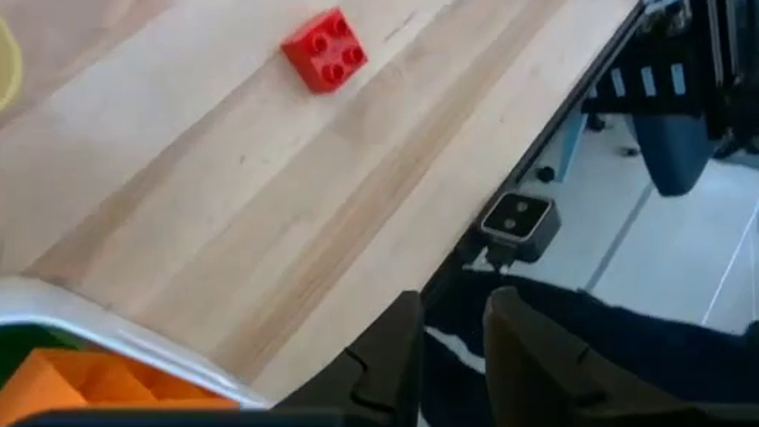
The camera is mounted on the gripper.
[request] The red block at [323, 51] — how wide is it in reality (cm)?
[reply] Around 3.5 cm.
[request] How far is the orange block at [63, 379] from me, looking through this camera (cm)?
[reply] Around 14.8 cm.
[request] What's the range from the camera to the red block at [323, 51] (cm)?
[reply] Around 24.2 cm.
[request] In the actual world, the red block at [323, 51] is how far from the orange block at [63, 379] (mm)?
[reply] Around 179 mm.
